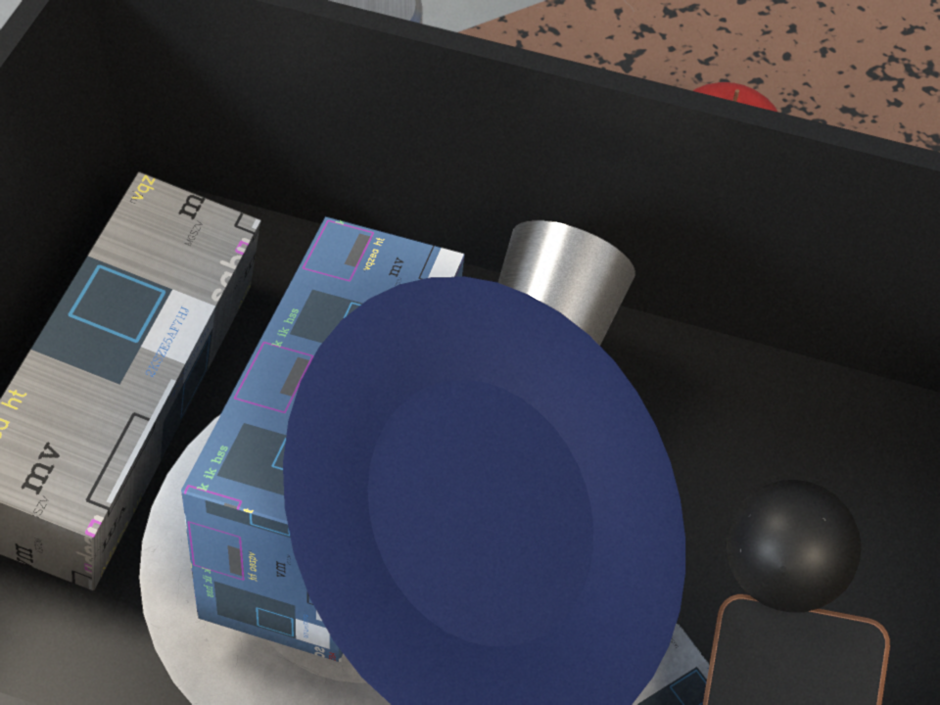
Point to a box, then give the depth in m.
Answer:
[117,375], 0.722 m

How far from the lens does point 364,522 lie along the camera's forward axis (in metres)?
0.55

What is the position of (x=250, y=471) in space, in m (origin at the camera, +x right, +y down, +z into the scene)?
(-0.085, 0.046, 0.561)

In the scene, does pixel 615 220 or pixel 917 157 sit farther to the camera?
pixel 615 220

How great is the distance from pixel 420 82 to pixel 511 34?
0.25 meters

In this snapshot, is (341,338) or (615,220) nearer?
(341,338)

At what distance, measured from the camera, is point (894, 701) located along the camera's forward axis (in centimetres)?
71.2

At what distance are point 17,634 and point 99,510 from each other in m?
0.09

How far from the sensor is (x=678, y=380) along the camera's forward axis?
2.683 ft

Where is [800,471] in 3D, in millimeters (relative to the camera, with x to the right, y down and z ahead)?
(180, 65, 786)

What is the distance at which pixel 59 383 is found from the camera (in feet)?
2.34

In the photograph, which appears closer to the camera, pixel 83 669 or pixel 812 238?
pixel 83 669

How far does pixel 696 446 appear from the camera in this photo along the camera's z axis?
793 millimetres

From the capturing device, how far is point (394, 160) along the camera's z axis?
0.81m

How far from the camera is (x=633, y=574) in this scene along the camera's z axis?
24.01 inches

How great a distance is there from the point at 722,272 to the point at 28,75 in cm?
38.2

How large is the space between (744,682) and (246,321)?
14.17 inches

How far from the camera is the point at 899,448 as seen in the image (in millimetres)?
797
